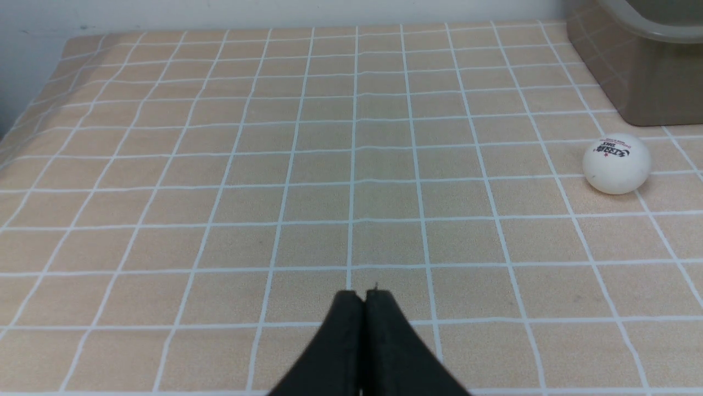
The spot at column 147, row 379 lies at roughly 25 cm from the camera.
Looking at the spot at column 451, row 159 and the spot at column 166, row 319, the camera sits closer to the spot at column 166, row 319.
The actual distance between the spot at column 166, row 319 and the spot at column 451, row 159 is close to 22 cm.
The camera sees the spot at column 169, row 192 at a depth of 36 cm.
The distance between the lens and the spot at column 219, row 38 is 53 cm.
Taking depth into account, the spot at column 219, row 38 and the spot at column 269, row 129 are 19 cm apart.
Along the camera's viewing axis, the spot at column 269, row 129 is 41 cm out.
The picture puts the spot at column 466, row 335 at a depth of 26 cm.
